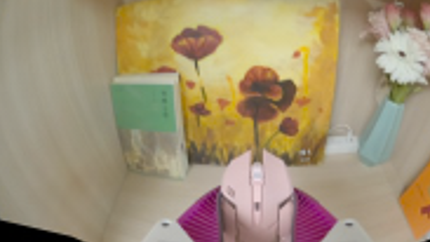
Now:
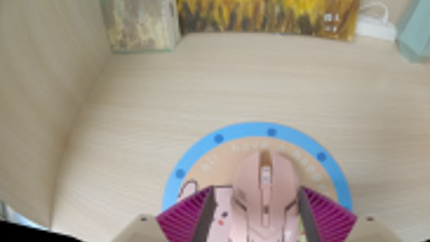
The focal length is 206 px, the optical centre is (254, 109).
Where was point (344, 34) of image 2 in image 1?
[315, 161]
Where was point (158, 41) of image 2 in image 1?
[173, 171]
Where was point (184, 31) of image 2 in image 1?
[191, 162]
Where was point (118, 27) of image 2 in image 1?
[135, 153]
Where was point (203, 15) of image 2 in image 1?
[207, 153]
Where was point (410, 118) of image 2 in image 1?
[365, 216]
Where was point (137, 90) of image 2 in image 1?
[162, 212]
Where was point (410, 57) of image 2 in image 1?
[369, 165]
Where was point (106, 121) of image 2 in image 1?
[140, 233]
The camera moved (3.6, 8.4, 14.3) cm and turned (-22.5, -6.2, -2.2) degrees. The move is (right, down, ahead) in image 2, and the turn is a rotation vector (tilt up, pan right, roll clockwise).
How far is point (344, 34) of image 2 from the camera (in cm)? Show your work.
Same point in image 1: (315, 161)
Lens distortion: too large to triangulate
Depth by eye ≈ 34.3 cm
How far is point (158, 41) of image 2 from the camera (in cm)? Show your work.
Same point in image 1: (173, 171)
Lens distortion: too large to triangulate
Depth by eye ≈ 34.4 cm
